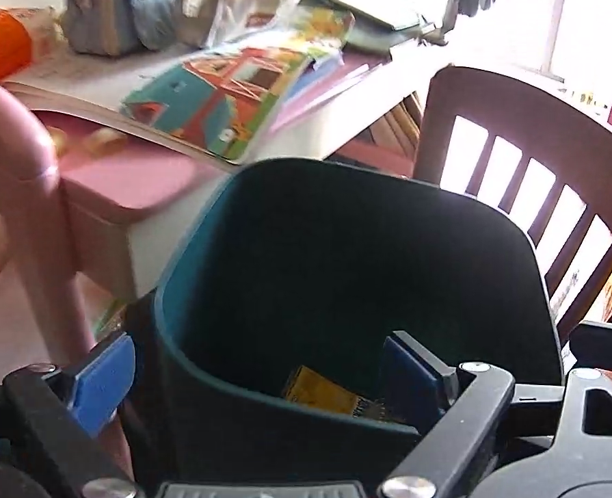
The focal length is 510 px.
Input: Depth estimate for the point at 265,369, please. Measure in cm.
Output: 46.8
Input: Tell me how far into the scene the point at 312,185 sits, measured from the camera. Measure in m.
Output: 0.393
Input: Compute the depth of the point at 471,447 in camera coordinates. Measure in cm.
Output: 7.1
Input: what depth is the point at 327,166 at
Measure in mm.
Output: 387
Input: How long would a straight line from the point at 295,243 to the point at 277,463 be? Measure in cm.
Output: 20.6
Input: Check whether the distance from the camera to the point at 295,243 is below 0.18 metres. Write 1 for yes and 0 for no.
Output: 0
